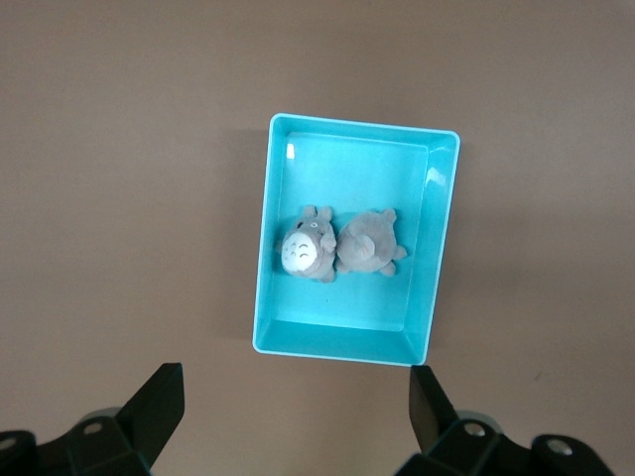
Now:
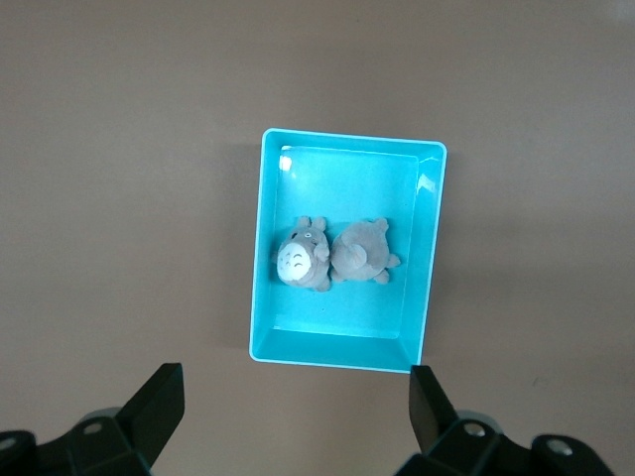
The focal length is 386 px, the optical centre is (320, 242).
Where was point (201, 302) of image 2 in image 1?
[203, 292]
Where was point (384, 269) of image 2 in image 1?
[390, 261]
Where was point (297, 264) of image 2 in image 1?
[302, 254]
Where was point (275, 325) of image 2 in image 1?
[278, 316]
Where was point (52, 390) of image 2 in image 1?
[48, 378]
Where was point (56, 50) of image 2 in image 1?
[52, 25]
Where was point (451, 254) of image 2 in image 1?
[459, 247]
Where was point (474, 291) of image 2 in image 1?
[481, 284]
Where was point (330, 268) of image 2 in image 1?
[336, 259]
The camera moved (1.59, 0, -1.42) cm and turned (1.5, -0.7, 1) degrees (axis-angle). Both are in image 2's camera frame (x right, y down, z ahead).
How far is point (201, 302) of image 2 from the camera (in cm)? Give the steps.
In image 1: (203, 292)
Lens distortion: small
With the camera's turn undone = (203, 292) rotated by (-1.5, 0.7, -1) degrees = (209, 304)
Disparity in x = 209 - 201 = 8 px, too small to triangulate
Estimated depth: about 63.5 cm
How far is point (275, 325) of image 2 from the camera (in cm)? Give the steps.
In image 1: (278, 316)
Lens distortion: small
With the camera's turn undone = (278, 316) rotated by (-1.5, 0.7, -1) degrees = (284, 327)
Disparity in x = 284 - 275 = 9 px, too small to triangulate
Estimated depth: about 64.0 cm
